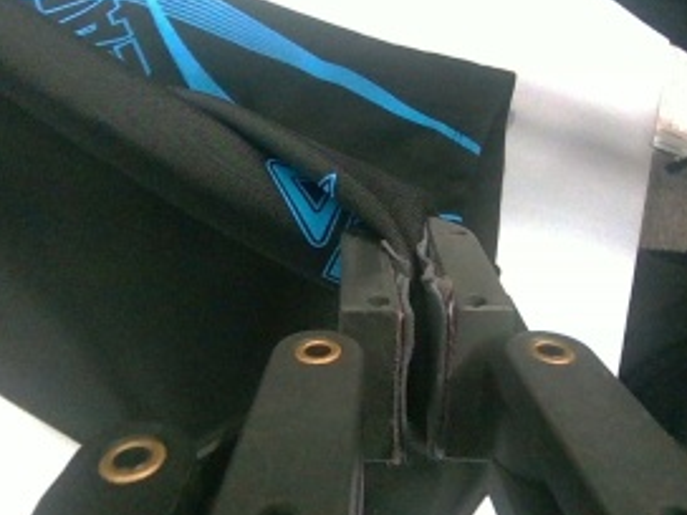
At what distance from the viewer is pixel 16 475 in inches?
6.93

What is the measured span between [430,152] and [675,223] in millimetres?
978

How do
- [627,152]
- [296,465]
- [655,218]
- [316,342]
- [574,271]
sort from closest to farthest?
1. [296,465]
2. [316,342]
3. [574,271]
4. [627,152]
5. [655,218]

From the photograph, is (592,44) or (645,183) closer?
(645,183)

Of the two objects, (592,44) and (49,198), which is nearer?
(49,198)

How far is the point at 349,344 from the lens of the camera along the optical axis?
7.5 cm

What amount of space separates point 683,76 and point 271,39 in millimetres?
1276

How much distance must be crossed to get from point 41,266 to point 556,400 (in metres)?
0.186

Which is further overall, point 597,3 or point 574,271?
point 597,3

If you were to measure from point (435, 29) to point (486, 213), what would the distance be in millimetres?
131

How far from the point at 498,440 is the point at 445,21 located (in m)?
0.298

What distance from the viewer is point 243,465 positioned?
0.180 ft

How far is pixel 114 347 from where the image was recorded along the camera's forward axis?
0.191 meters

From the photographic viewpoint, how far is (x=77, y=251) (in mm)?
194

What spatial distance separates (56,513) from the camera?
0.167 ft

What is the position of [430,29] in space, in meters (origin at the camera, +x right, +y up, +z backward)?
(0.051, 0.133, -0.315)

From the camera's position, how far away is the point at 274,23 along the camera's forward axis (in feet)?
0.974

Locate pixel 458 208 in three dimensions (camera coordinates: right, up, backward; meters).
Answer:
(0.052, 0.022, -0.246)

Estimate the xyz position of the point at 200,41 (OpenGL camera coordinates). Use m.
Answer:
(-0.073, 0.111, -0.279)

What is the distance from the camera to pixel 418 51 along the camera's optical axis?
29.6cm

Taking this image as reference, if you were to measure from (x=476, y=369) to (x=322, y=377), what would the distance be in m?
0.025

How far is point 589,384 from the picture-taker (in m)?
0.065

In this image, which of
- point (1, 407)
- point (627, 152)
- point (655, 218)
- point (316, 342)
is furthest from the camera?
point (655, 218)
